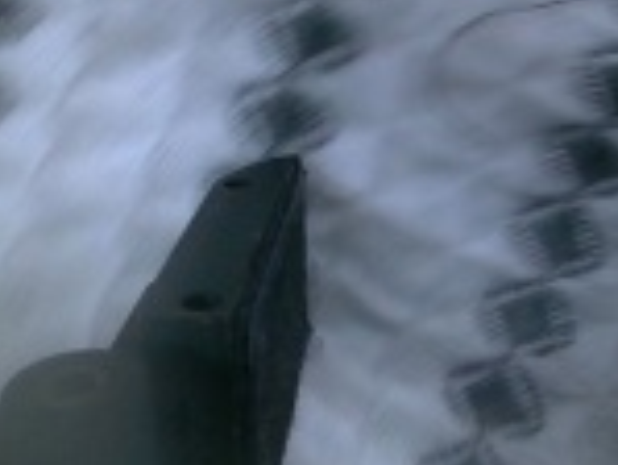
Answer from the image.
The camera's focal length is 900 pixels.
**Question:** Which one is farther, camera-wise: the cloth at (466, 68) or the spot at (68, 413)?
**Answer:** cloth at (466, 68)

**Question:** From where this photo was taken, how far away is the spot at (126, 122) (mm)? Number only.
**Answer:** 126

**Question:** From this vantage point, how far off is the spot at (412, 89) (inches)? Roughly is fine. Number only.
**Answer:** 5

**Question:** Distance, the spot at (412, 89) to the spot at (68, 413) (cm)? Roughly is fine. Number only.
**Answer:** 7

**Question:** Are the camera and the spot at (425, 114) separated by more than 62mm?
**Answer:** yes

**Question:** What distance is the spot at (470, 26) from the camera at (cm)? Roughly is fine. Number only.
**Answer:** 12

